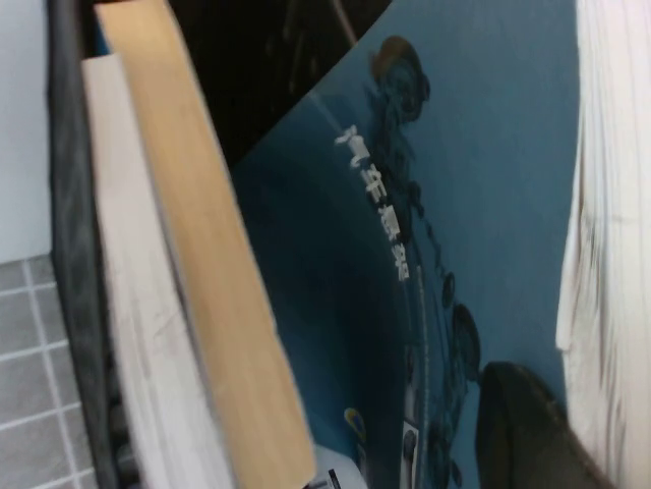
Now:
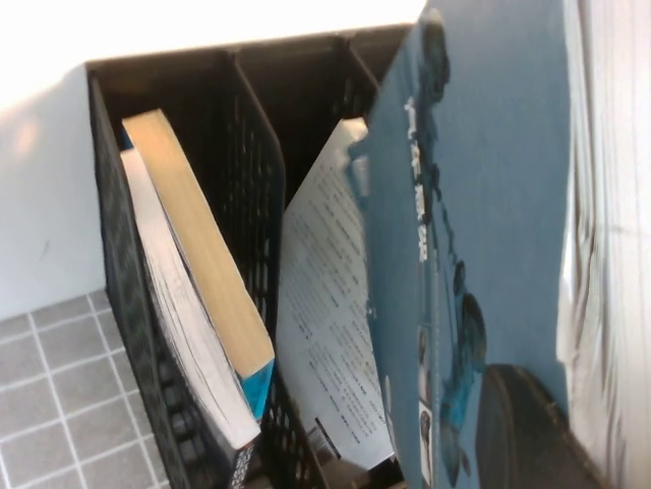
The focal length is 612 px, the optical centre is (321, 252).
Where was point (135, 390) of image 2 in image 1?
[75, 404]
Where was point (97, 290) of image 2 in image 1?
[38, 256]
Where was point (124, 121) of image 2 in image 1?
[100, 7]
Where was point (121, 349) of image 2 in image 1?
[62, 344]
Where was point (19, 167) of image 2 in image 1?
out of view
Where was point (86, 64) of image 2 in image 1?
out of view
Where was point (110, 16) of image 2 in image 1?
out of view
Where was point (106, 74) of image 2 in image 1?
out of view
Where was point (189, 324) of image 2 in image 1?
[174, 411]
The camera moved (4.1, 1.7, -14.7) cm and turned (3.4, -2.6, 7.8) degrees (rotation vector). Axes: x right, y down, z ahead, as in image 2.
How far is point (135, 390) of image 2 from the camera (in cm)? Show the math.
Same point in image 1: (75, 404)
Lens distortion: small
Corrected for the turn = (75, 404) rotated by (-3.4, 2.6, -7.8) degrees = (128, 471)
Parallax in y = 471 − 390 = 81 px
Pixels from centre = 471 − 252 = 219 px
Depth = (focal length × move down − pixels from centre × move ahead) ÷ parallax = (612 × 1.7 − 219 × (-14.7)) ÷ 81 = (1040.4 − (-3219.3)) ÷ 81 = 4259.7 ÷ 81 = 52.6 cm
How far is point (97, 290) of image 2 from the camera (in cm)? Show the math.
Same point in image 1: (38, 256)
Lens distortion: small
Corrected for the turn = (38, 256) rotated by (-3.4, 2.6, -7.8) degrees = (75, 328)
Parallax in y = 328 − 290 = 38 px
Pixels from centre = 328 − 252 = 76 px
Depth = (focal length × move down − pixels from centre × move ahead) ÷ parallax = (612 × 1.7 − 76 × (-14.7)) ÷ 38 = (1040.4 − (-1117.2)) ÷ 38 = 2157.6 ÷ 38 = 56.8 cm
